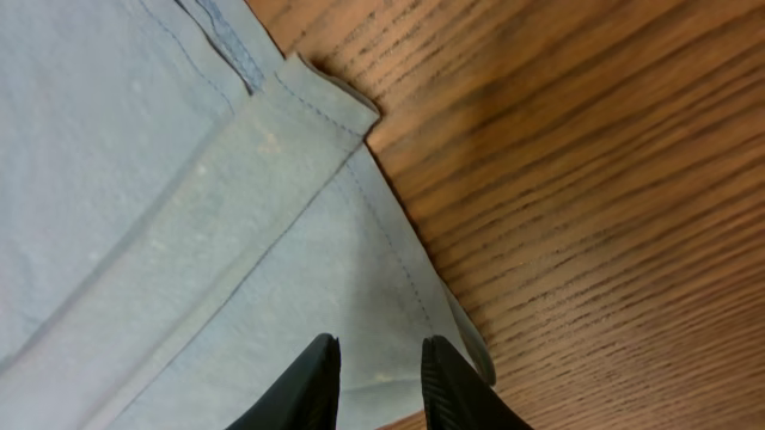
<question>How far do I need to slide sideways to line up with the fabric at (x=208, y=243)? Don't use digits.</question>
<answer>left sixty-six millimetres</answer>
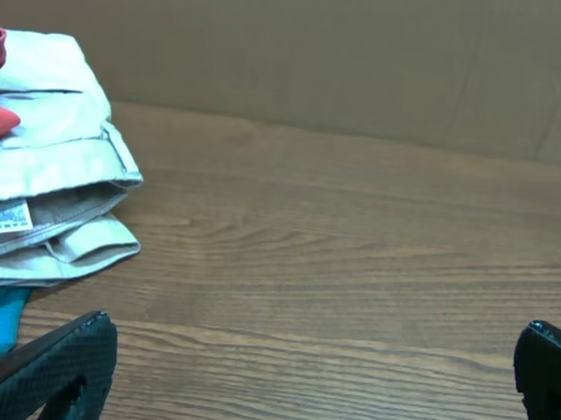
<question>How far do I need to slide sideways to line up with the small white label at (x=0, y=217)? Don't use digits.</question>
<answer>left one hundred ninety-four millimetres</answer>
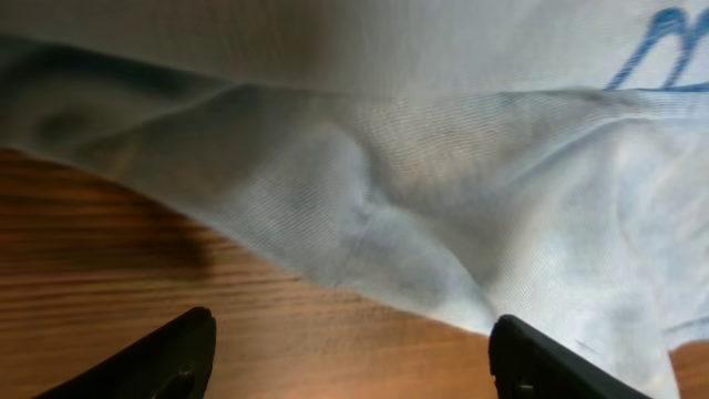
<question>How far do I need to slide sideways to line up with the fabric at (x=410, y=140)? Don't use digits.</question>
<answer>right sixteen millimetres</answer>
